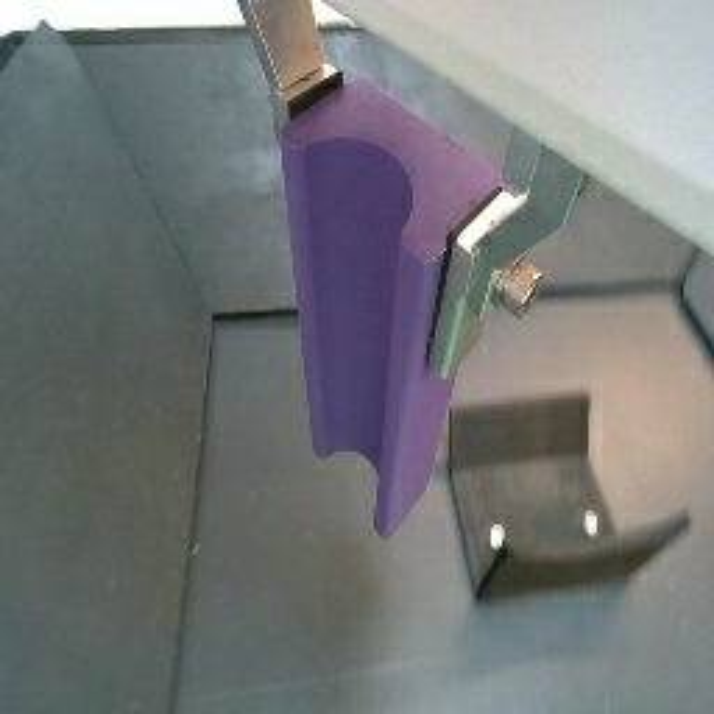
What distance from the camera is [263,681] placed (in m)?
0.29

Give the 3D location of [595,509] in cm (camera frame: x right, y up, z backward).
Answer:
(19.5, -8.8, -34.3)

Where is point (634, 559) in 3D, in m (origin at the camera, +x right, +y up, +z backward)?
(0.194, -0.102, -0.294)

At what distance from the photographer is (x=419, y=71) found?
1.411ft

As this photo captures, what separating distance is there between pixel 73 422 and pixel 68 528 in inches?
2.06

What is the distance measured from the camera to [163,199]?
41.5 centimetres

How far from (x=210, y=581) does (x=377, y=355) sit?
0.20 m

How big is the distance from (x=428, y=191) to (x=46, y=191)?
0.32 meters

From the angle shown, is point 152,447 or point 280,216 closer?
point 152,447

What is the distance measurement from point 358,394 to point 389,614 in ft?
0.49

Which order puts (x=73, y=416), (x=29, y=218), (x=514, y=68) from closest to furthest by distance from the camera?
(x=514, y=68) → (x=73, y=416) → (x=29, y=218)

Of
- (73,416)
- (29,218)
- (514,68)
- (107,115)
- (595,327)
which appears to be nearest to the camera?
(514,68)

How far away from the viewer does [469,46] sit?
0.245 feet

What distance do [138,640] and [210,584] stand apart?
0.185ft

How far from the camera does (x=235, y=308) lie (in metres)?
0.43

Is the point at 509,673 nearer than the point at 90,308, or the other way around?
the point at 509,673

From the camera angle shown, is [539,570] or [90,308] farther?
[90,308]

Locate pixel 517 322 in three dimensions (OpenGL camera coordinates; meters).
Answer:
(0.173, 0.029, -0.447)

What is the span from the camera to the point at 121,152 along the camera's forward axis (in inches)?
15.85

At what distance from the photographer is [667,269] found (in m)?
0.47

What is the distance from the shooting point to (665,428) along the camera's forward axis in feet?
1.28

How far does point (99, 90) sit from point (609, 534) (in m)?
0.53

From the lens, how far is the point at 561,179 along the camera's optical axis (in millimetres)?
89
